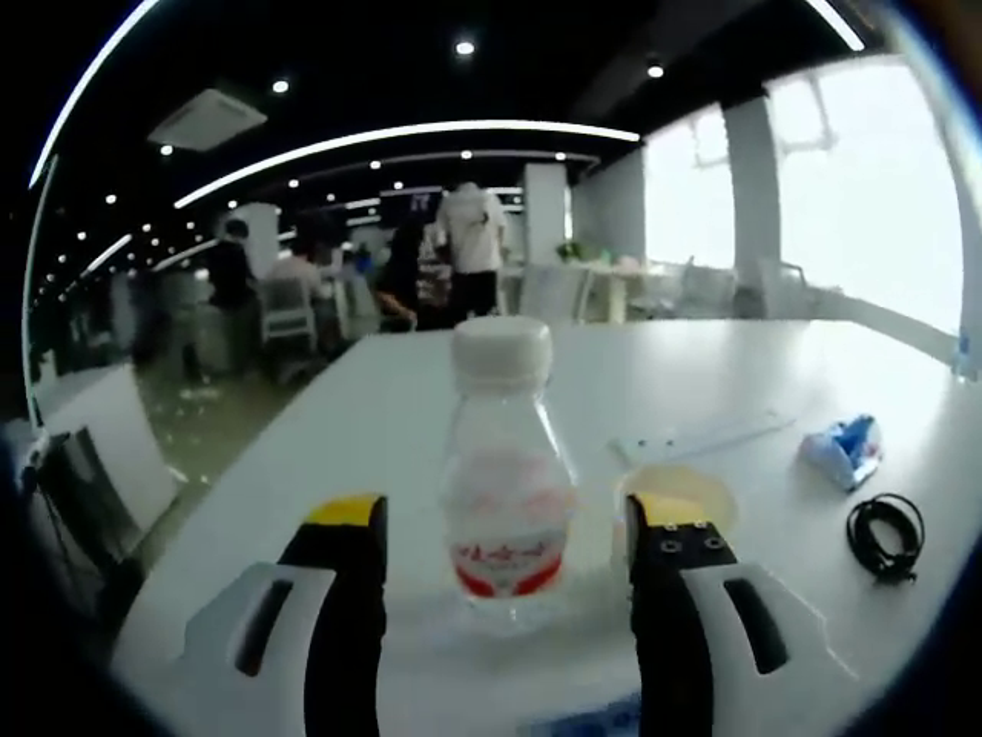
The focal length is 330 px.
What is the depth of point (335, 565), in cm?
6.6
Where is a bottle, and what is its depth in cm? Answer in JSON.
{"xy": [510, 472], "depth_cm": 9.1}
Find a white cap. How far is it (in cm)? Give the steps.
Position in the image: (502, 353)
Edges: (453, 356), (551, 352)
Span in the image = √((551 − 453)² + (356 − 352)²) = 98 px
Physical span ≈ 2.8 cm
Depth = focal length × physical span ÷ span in the image = 330 × 2.8 ÷ 98 = 9.4 cm
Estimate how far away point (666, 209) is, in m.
3.35
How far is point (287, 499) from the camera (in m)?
0.24
